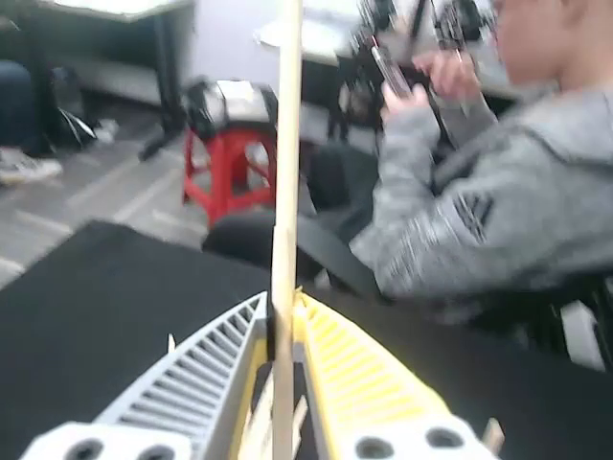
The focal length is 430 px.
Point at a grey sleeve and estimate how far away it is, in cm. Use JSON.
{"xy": [466, 240], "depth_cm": 55.0}
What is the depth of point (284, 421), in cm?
13.3
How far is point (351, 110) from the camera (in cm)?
132.5
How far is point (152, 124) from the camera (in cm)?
238.9
